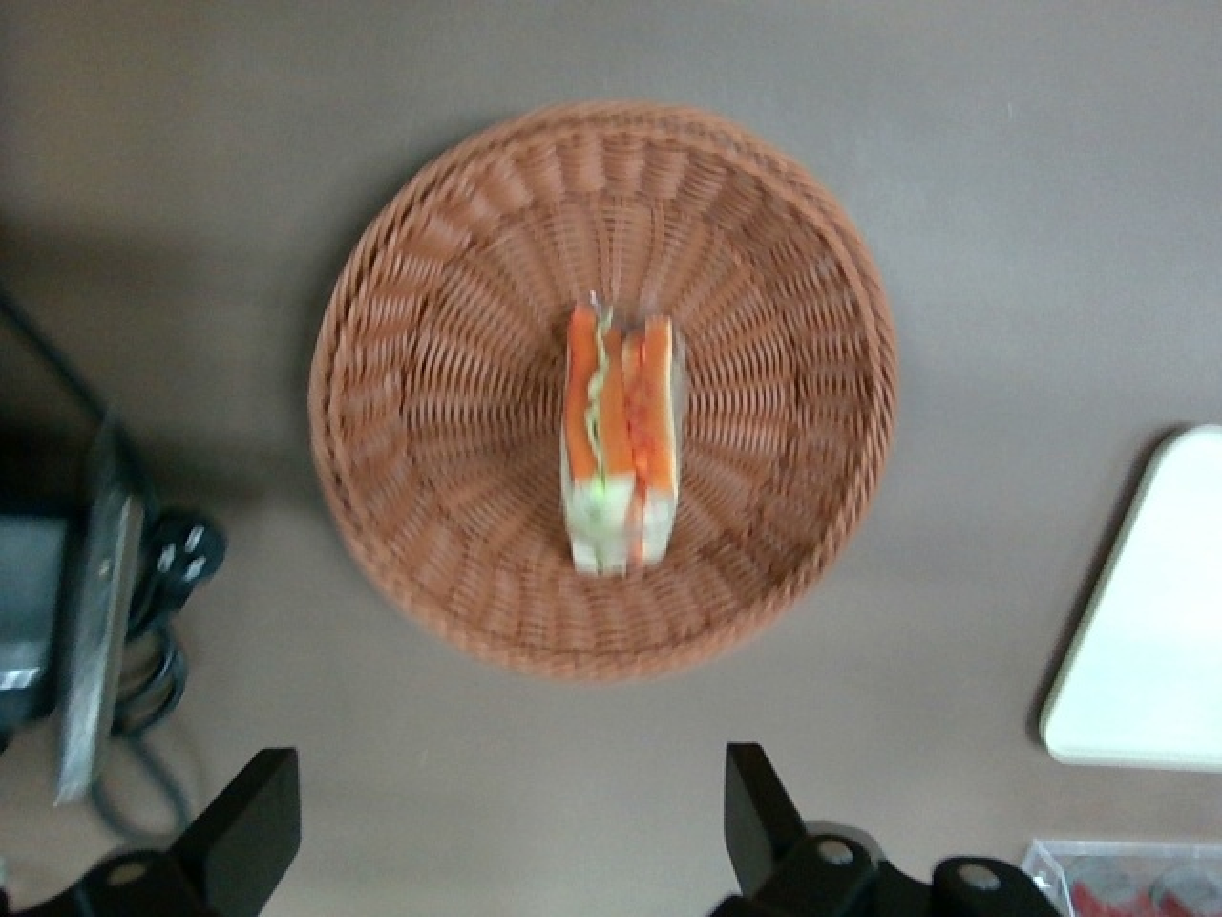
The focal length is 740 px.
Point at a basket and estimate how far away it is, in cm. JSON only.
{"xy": [400, 342], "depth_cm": 37.2}
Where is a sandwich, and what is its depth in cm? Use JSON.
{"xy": [623, 438], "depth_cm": 30.9}
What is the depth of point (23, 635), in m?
0.33
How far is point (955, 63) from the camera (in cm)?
39.1
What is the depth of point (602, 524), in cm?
34.4
